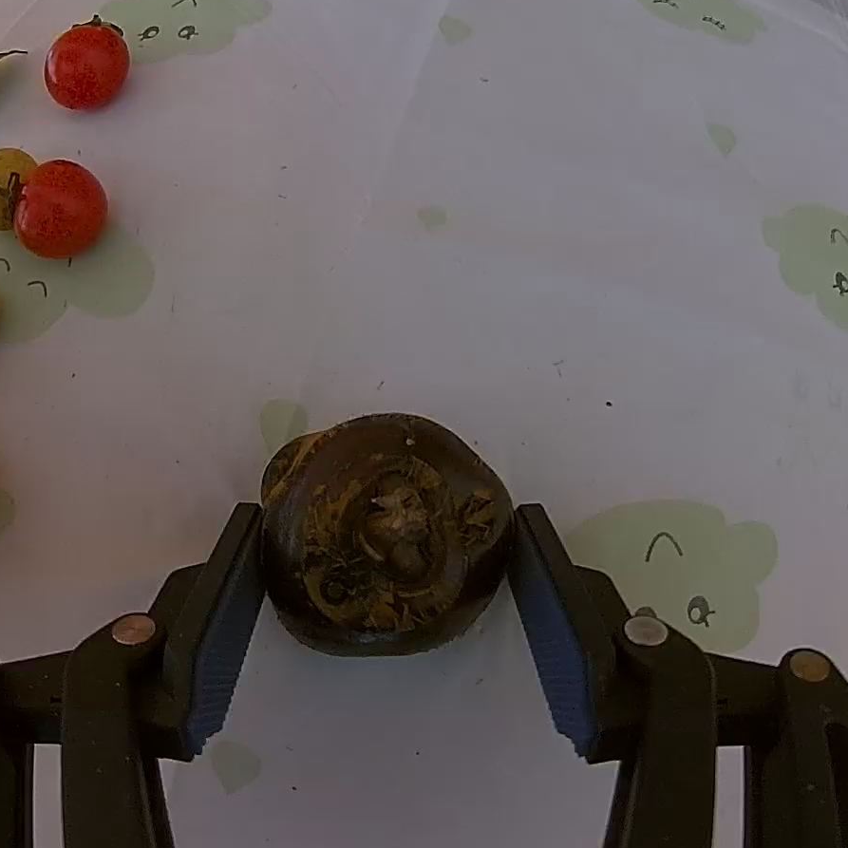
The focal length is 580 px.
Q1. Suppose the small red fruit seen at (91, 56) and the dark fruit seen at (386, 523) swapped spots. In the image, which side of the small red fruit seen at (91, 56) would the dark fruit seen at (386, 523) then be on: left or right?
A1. left

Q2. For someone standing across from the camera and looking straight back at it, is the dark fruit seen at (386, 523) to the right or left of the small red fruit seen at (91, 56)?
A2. left

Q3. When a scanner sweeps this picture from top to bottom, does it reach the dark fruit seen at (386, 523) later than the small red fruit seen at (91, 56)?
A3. yes

